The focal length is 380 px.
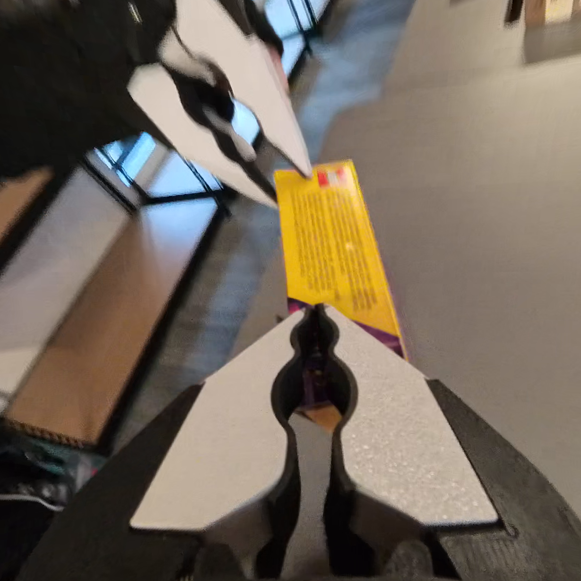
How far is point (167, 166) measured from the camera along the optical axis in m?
2.37

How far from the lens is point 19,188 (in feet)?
4.32

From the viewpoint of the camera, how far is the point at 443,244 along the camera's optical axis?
1.151 ft

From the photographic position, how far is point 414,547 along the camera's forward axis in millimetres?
54

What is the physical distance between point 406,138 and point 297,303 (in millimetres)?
370

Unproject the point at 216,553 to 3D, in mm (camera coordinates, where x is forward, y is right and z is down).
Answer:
(55, -12, 41)

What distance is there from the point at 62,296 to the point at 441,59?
1.89 meters

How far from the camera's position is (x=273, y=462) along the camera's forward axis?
0.235 feet

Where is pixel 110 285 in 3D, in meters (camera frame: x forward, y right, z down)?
(1.908, -0.843, -0.003)

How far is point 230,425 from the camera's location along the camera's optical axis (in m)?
0.08

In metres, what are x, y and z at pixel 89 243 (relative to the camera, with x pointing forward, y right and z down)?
(2.030, -0.981, -0.207)

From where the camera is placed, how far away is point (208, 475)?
0.229 feet

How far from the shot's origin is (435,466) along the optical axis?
0.07 meters

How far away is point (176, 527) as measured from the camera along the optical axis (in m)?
0.06
